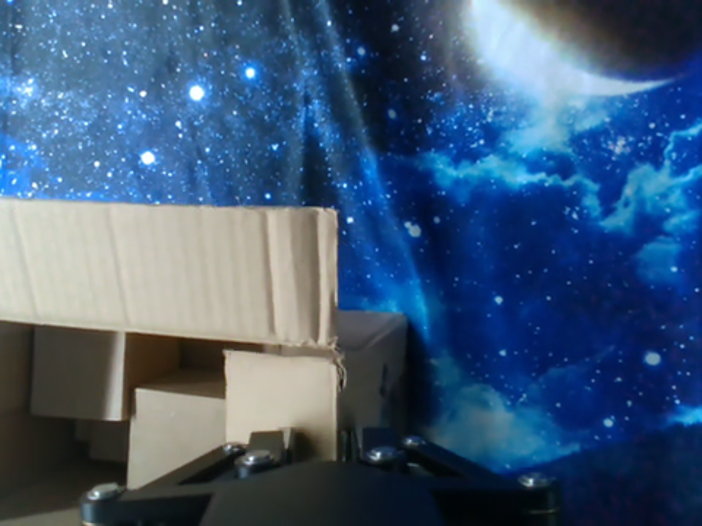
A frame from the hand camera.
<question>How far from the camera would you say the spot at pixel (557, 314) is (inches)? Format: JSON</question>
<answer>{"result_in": 14}</answer>
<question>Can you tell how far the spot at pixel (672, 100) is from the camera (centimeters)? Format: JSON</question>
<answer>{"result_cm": 35}</answer>
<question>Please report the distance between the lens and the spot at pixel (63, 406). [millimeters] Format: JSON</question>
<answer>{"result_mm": 358}</answer>
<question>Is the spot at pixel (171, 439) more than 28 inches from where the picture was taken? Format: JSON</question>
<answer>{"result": false}</answer>
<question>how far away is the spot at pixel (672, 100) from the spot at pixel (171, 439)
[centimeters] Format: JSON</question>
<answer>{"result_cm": 32}</answer>
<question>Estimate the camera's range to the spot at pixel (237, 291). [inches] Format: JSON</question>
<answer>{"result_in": 9}</answer>
